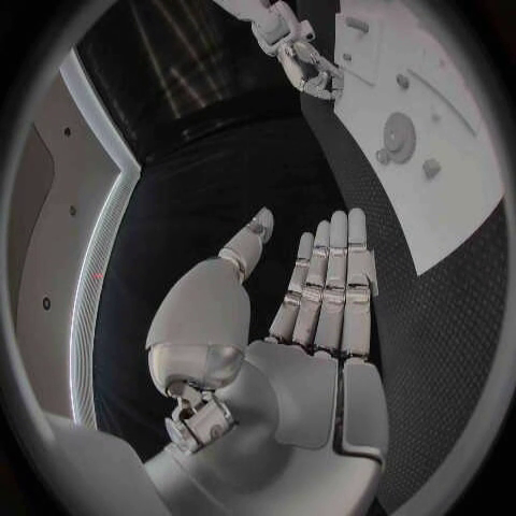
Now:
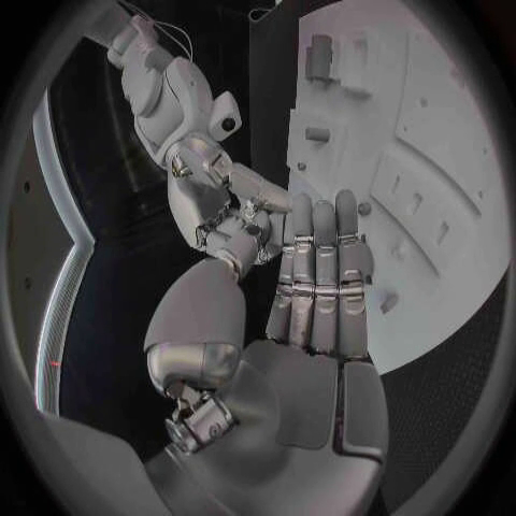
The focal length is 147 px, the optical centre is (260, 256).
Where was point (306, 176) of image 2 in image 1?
[351, 67]
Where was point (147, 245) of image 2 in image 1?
[191, 166]
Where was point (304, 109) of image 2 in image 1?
[346, 13]
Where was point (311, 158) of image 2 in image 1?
[354, 50]
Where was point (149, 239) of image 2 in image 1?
[193, 160]
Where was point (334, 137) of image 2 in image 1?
[372, 28]
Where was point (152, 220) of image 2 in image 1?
[195, 145]
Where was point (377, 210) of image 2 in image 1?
[414, 80]
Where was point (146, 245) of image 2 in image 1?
[190, 166]
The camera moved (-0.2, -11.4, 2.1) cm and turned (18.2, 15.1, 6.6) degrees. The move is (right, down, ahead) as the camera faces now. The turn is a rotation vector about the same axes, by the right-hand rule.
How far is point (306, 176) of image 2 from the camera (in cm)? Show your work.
Match in image 1: (351, 67)
Lens distortion: too large to triangulate
Depth by eye: about 25.6 cm
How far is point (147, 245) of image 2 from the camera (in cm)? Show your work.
Match in image 1: (191, 166)
Lens distortion: too large to triangulate
Depth by eye: about 93.1 cm
